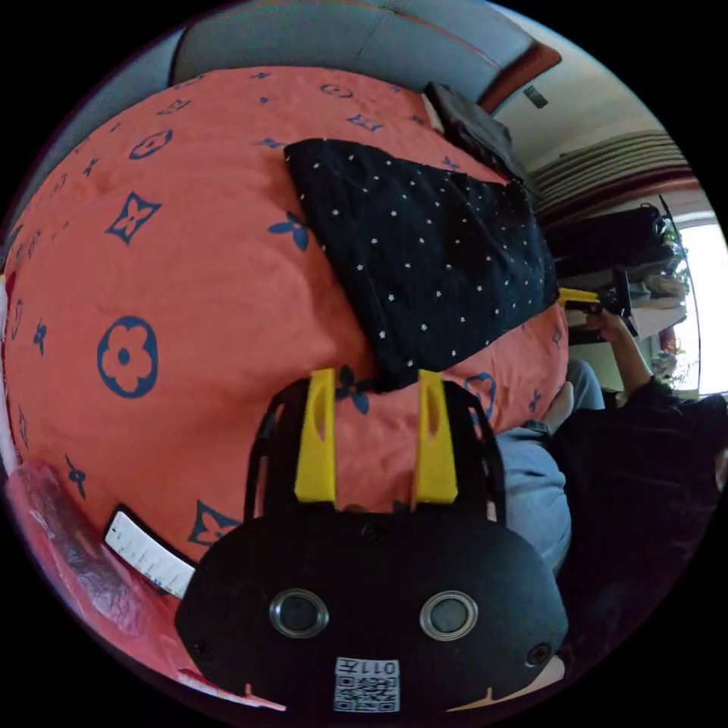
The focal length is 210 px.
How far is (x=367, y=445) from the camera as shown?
18.3 centimetres

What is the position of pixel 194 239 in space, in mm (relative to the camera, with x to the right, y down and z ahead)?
(-148, -111, 125)

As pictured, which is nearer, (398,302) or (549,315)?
(398,302)

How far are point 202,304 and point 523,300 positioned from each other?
36.1 cm

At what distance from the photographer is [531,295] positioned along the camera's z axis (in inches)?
9.76

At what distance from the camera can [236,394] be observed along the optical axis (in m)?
0.138

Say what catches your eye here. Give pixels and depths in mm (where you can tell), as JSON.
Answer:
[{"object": "black polka dot long sleeve", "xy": [431, 258], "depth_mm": 190}, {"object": "orange bedspread", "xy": [174, 251]}]

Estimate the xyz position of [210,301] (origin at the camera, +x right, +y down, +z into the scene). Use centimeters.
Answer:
(-11.9, -5.2, 13.1)

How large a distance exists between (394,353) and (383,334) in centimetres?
1.9

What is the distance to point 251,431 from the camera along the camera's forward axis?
0.140m

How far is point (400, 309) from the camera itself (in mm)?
180

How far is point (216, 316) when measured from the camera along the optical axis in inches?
5.25

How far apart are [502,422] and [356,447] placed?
24.6cm

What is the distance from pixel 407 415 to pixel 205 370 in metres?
0.179

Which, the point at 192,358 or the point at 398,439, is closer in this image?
the point at 192,358

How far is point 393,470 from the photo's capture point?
7.65 inches

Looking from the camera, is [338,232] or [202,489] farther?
[338,232]

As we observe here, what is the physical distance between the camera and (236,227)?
0.141m
